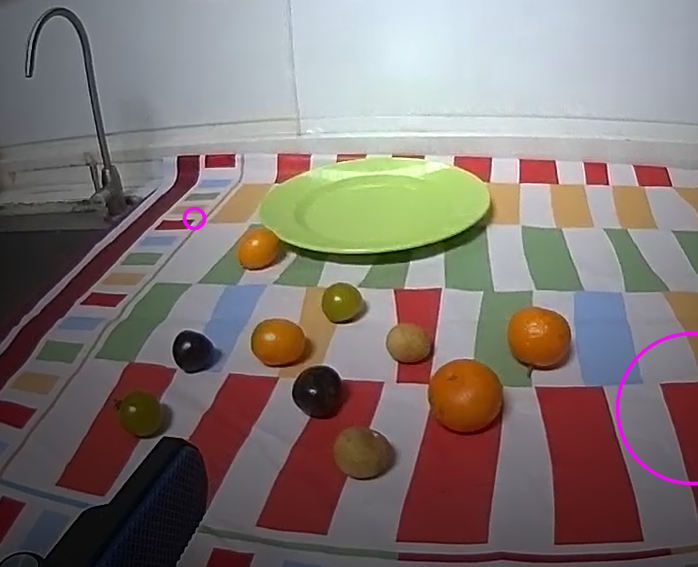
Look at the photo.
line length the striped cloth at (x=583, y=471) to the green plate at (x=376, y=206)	36 cm.
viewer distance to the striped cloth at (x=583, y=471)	28 cm.
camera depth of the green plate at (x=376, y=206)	59 cm.
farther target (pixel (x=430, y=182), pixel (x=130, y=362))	Pixel (x=430, y=182).
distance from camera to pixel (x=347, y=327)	42 cm.
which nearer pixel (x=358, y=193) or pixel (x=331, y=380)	Pixel (x=331, y=380).
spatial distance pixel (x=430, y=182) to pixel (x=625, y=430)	37 cm.
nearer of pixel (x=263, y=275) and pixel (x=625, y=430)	Pixel (x=625, y=430).
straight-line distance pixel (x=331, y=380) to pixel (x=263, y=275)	18 cm.
